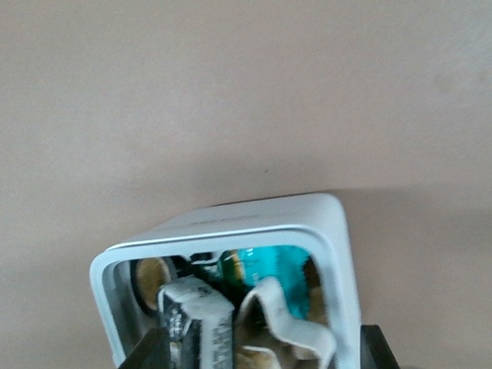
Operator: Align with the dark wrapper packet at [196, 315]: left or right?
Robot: left
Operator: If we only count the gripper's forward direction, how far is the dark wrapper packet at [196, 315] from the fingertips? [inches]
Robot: 1.4 inches
